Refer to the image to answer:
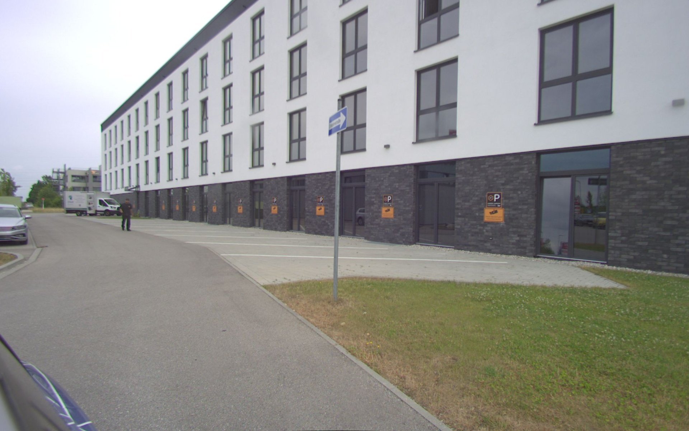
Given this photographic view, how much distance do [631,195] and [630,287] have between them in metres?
2.99

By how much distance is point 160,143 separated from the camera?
1394 inches

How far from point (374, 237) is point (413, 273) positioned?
6.55 metres

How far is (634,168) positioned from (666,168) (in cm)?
55

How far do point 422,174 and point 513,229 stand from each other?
12.1 ft

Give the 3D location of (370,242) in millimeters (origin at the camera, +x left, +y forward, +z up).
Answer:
(-1249, 14427, -1097)

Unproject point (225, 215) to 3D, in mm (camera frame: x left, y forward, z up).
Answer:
(8009, 25311, -99)

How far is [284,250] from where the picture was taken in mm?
12231

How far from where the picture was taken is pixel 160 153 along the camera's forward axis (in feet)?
116

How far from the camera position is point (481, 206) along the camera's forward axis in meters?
10.9

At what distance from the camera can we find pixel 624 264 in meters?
8.39

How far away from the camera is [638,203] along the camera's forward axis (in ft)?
27.0

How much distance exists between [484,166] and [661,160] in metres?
4.02

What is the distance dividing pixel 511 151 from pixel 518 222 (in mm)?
1976

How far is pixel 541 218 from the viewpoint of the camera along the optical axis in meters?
9.93

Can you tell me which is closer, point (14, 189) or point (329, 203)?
point (329, 203)

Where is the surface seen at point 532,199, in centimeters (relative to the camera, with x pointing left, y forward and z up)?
(-533, 990, 41)

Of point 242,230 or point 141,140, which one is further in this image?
point 141,140

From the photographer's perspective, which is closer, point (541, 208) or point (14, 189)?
point (541, 208)

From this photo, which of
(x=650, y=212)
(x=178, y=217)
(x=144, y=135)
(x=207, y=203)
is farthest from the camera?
(x=144, y=135)

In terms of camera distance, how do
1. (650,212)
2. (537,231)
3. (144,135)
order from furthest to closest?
(144,135) → (537,231) → (650,212)

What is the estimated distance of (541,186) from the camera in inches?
395

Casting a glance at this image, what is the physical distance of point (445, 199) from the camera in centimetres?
1247
